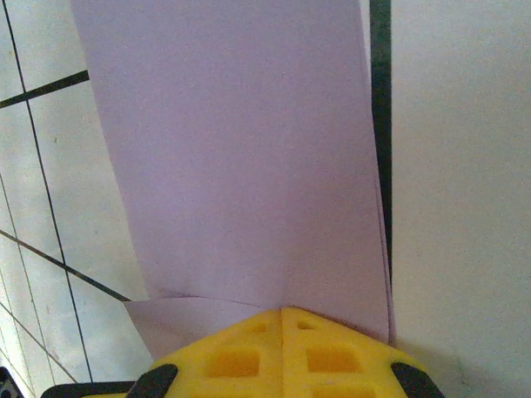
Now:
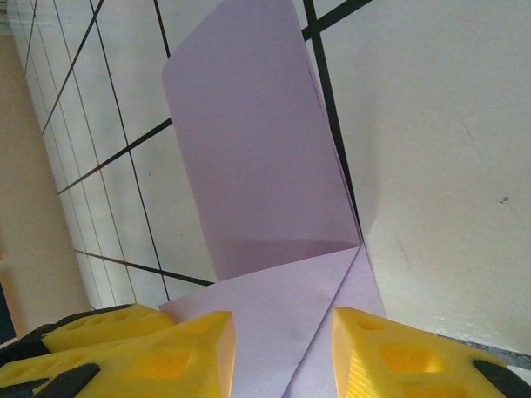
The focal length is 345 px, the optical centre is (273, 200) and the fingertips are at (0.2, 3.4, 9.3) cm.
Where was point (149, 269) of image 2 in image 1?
[49, 258]
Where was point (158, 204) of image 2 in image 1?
[66, 181]
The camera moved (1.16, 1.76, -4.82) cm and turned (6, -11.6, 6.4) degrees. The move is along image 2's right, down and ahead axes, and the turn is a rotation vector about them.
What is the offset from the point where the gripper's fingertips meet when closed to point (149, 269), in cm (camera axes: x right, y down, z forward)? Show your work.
Same point in image 1: (49, 258)
Lens distortion: small
Without the rotation = (49, 258) rotated by (-6, 11.6, -6.4) degrees = (142, 308)
Disparity in y = 308 - 269 = 39 px
Pixels from centre = 308 - 200 = 108 px
Depth = (focal length · move down - pixels from centre · move ahead) / disparity = (345 · 1.76 - 108 · (-4.82)) / 39 = (607.2 - (-520.56)) / 39 = 1127.76 / 39 = 28.9 cm
Right of the camera = (x - centre x) · depth / focal length = (149 - 273) · 28.9 / 345 = -10.4 cm
Down from the camera = (y - centre y) · depth / focal length = (269 - 200) · 28.9 / 345 = 5.8 cm
Offset = (right, down, depth) - fingertips = (-10.4, 5.8, 28.9) - (0.2, 3.4, 9.3) = (-10.6, 2.4, 19.6) cm
Between the fingers? no
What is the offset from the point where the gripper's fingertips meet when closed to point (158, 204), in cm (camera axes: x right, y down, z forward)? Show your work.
Same point in image 1: (66, 181)
Lens distortion: small
Without the rotation = (66, 181) rotated by (-6, 11.6, -6.4) degrees = (152, 235)
Disparity in y = 235 - 204 = 31 px
Pixels from centre = 235 - 200 = 35 px
Depth = (focal length · move down - pixels from centre · move ahead) / disparity = (345 · 1.76 - 35 · (-4.82)) / 31 = (607.2 - (-168.7)) / 31 = 775.9 / 31 = 25.0 cm
Right of the camera = (x - centre x) · depth / focal length = (158 - 273) · 25.0 / 345 = -8.3 cm
Down from the camera = (y - centre y) · depth / focal length = (204 - 200) · 25.0 / 345 = 0.3 cm
Offset = (right, down, depth) - fingertips = (-8.3, 0.3, 25.0) - (0.2, 3.4, 9.3) = (-8.5, -3.1, 15.7) cm
Between the fingers? no
